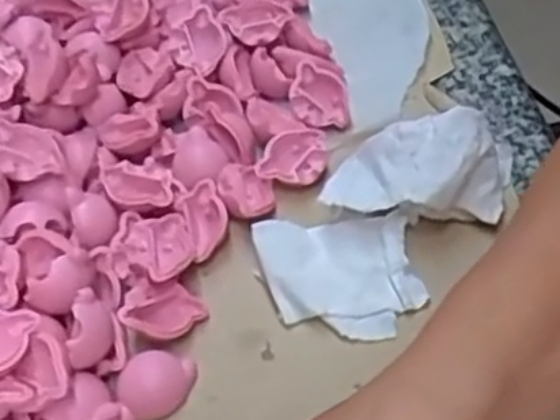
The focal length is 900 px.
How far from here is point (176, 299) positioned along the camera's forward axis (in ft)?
1.278

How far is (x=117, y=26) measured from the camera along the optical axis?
461 mm

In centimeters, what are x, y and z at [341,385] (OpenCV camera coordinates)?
(2.5, 7.1, 36.3)

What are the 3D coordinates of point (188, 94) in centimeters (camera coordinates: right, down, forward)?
(-4.5, -5.8, 45.3)

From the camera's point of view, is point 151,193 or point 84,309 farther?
point 151,193

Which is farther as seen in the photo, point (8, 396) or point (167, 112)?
point (167, 112)

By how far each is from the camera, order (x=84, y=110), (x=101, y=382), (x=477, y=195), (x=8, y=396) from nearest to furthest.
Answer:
(x=8, y=396)
(x=101, y=382)
(x=477, y=195)
(x=84, y=110)

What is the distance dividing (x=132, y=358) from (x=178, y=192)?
87mm

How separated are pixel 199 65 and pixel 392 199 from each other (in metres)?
0.133

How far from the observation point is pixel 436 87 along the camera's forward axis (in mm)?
465

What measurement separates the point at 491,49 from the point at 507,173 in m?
0.092

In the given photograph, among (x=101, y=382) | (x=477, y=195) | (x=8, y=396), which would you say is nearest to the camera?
(x=8, y=396)

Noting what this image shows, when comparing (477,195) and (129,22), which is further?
(129,22)

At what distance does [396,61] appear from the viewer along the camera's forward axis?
47.8 centimetres

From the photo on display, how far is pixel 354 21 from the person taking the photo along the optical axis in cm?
50.7

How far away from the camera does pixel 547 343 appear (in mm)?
299

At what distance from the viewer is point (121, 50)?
471 mm

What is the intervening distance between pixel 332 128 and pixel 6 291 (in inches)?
6.84

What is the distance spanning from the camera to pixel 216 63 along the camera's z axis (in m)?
0.460

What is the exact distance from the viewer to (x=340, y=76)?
18.33 inches

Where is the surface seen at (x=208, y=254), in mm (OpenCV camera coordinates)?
(-32, 20, 407)

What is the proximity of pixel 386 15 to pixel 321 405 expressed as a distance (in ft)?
0.801
